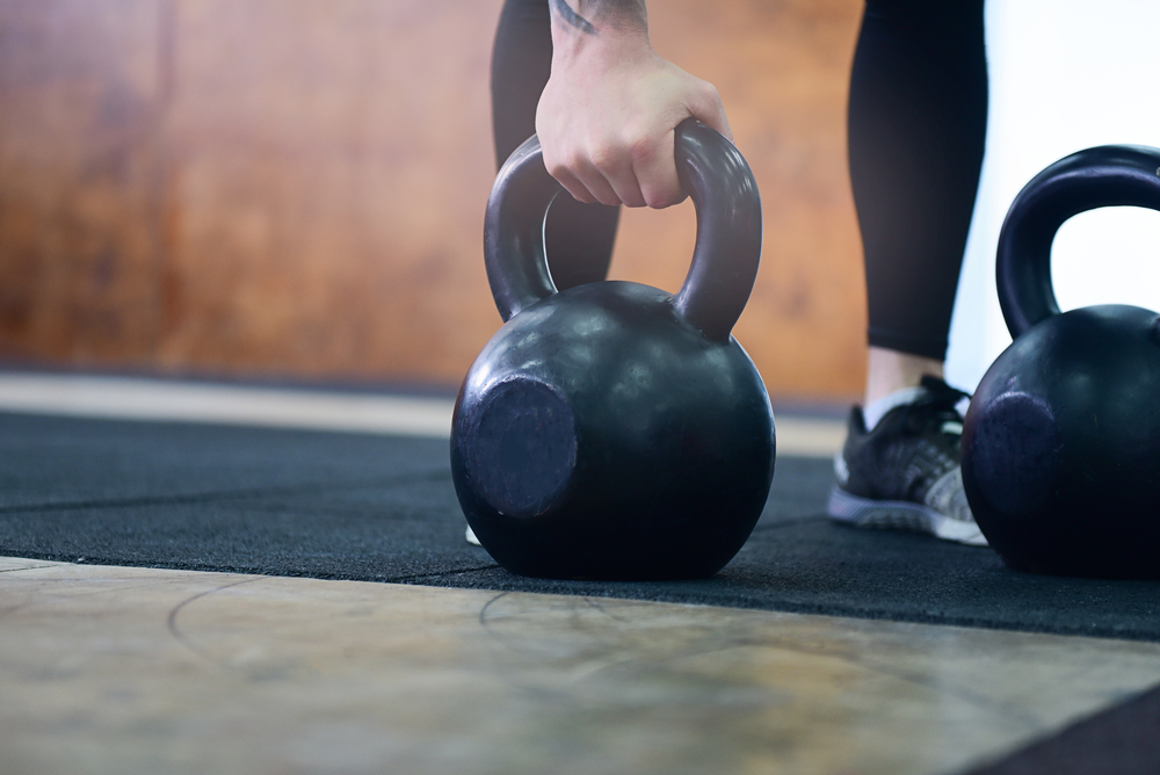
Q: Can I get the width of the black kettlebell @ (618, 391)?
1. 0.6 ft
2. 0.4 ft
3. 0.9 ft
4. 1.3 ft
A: 1.
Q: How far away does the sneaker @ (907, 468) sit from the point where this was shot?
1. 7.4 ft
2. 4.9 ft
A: 2.
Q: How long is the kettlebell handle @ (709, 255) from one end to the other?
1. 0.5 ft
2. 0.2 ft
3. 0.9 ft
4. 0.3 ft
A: 1.
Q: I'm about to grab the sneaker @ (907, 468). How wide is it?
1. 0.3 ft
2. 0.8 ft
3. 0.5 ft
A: 1.
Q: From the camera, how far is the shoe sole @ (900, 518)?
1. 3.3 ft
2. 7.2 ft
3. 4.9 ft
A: 3.
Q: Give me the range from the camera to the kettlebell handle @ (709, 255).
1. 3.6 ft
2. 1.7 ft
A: 1.
